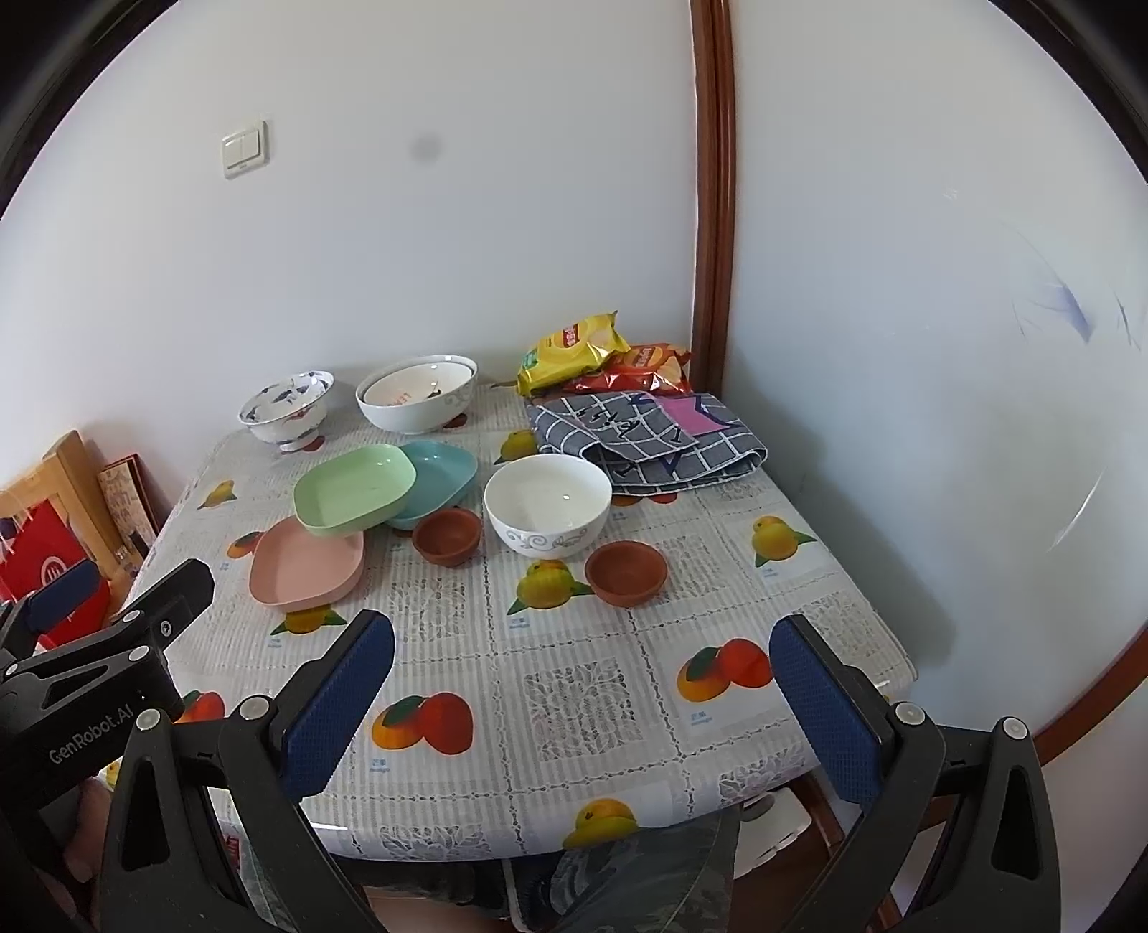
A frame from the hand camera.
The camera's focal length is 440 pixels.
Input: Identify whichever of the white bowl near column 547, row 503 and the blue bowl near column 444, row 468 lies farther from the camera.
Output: the blue bowl
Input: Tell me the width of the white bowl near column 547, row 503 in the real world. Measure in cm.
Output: 12.1 cm
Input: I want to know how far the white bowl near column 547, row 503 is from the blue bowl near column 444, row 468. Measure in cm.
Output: 16.7 cm
